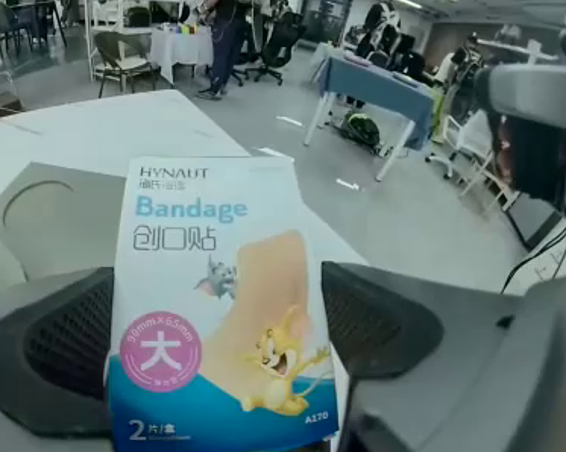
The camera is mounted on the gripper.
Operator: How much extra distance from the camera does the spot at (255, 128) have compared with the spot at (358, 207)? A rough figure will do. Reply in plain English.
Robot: With the spot at (358, 207) set to zero depth, the spot at (255, 128) sits at 1 foot.
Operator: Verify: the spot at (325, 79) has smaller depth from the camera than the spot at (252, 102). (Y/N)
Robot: Y
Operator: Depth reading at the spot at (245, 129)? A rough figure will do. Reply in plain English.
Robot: The distance between the camera and the spot at (245, 129) comes out to 6 feet.
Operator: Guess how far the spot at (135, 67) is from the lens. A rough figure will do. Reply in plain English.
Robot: The spot at (135, 67) sits 5 feet from the camera.
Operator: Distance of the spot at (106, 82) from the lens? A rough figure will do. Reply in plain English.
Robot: The distance between the lens and the spot at (106, 82) is 6 feet.
